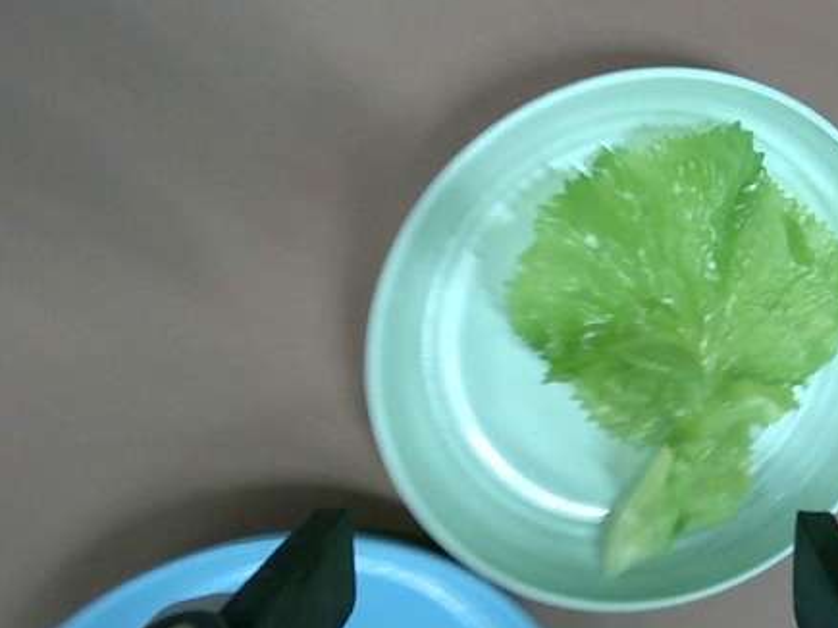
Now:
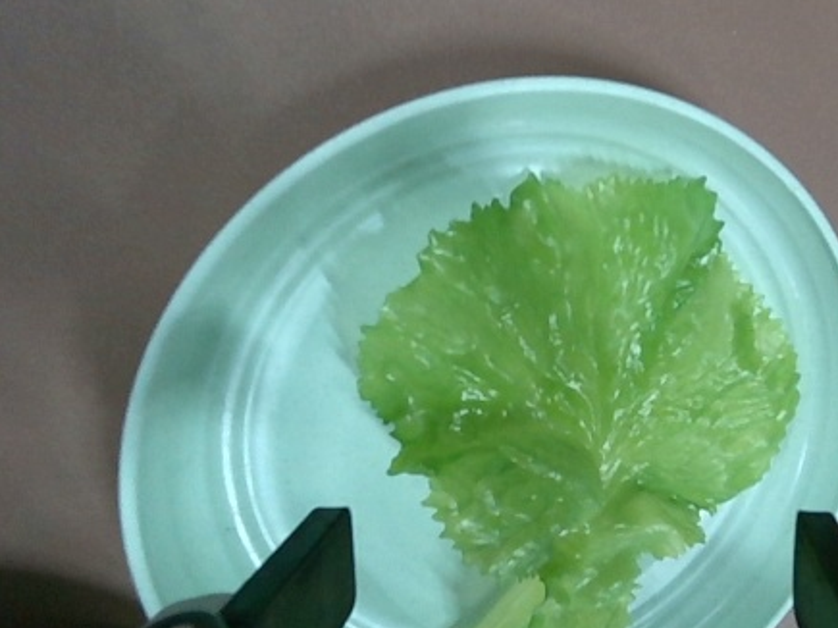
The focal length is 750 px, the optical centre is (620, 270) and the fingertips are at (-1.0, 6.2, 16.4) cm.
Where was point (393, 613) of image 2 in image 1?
[571, 492]
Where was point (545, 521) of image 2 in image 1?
[662, 401]
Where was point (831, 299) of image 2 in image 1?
out of view
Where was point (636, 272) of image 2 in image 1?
[696, 206]
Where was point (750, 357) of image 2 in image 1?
[805, 255]
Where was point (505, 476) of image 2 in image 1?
[627, 373]
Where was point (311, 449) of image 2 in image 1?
[487, 379]
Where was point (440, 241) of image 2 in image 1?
[546, 211]
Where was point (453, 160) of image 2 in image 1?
[546, 151]
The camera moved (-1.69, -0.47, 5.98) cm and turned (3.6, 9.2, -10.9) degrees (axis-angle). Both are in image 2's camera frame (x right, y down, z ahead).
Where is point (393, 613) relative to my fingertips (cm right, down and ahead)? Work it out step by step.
Match in image 1: (571, 492)
Lens distortion: small
Corrected for the turn = (571, 492) rotated by (-3.6, -9.2, 10.9) degrees = (398, 525)
Disparity in y = 525 - 613 = -88 px
Pixels from centre = 525 - 270 = 255 px
Depth = (focal length · move down - pixels from centre · move ahead) / disparity = (750 · (-0.47) - 255 · 5.98) / (-88) = (-352.5 - 1524.9) / (-88) = -1877.4 / (-88) = 21.3 cm
Right of the camera = (x - centre x) · depth / focal length = (393 - 620) · 21.3 / 750 = -6.4 cm
Down from the camera = (y - centre y) · depth / focal length = (613 - 270) · 21.3 / 750 = 9.7 cm
From the fingertips = (right, down, depth) - fingertips = (-6.4, 9.7, 21.3) - (-1.0, 6.2, 16.4) = (-5.4, 3.5, 4.9) cm
Between the fingers? no
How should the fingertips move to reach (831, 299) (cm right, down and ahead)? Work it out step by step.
Match in image 1: out of view, so can't triangulate
Depth by eye ≈ 22.5 cm
Right of the camera = (x - centre x) · depth / focal length = (831 - 620) · 22.5 / 750 = 6.3 cm
Down from the camera = (y - centre y) · depth / focal length = (299 - 270) · 22.5 / 750 = 0.9 cm
From the fingertips = (right, down, depth) - fingertips = (6.3, 0.9, 22.5) - (-1.0, 6.2, 16.4) = (7.3, -5.3, 6.1) cm
Between the fingers? no
